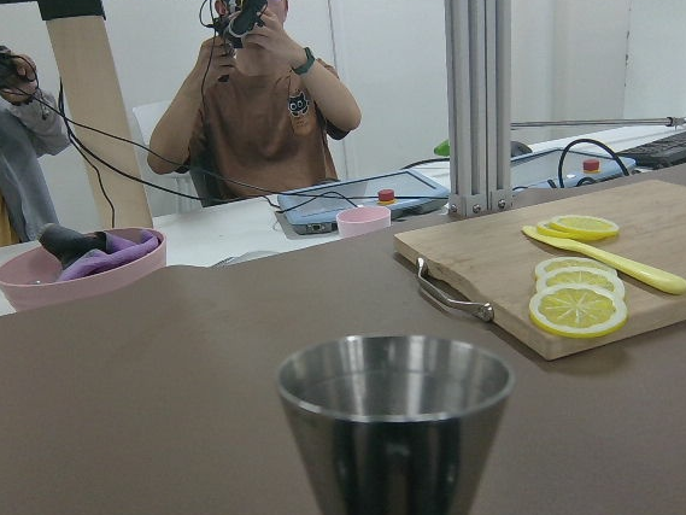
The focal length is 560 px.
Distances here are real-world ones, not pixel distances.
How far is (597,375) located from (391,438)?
22.0 cm

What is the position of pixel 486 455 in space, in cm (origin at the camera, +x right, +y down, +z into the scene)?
(4.6, 6.4, 18.0)

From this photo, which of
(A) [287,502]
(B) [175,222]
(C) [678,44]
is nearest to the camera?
(A) [287,502]

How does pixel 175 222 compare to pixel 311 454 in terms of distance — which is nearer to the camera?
pixel 311 454

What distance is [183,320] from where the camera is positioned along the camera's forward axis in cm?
46.1

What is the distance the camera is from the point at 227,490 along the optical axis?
0.901 feet

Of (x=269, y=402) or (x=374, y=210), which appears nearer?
(x=269, y=402)

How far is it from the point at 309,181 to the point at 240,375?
4.230ft

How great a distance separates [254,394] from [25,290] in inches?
14.98

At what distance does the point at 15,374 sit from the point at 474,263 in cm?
36.0

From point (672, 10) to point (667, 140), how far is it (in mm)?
1318

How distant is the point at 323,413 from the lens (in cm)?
16.7

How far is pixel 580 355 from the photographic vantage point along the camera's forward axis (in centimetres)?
35.2

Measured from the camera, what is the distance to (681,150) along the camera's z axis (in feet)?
3.71

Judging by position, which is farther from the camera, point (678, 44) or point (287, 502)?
point (678, 44)

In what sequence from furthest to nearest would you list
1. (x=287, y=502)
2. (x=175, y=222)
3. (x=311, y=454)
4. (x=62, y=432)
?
(x=175, y=222), (x=62, y=432), (x=287, y=502), (x=311, y=454)

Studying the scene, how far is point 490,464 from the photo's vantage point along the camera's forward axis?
272mm

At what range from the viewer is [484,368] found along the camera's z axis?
20.4 centimetres

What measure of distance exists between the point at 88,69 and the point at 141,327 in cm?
73.0

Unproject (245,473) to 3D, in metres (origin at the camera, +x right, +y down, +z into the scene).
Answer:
(-0.050, 0.110, 0.285)

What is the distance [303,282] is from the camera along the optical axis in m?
0.51

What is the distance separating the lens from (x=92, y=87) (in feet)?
3.32

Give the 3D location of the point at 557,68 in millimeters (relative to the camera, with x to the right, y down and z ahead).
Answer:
(955, -843, 2499)
